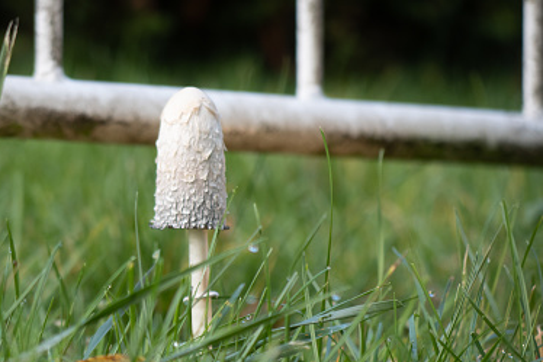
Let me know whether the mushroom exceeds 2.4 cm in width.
yes
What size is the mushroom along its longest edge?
14.3 cm
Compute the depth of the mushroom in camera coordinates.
58.2 cm
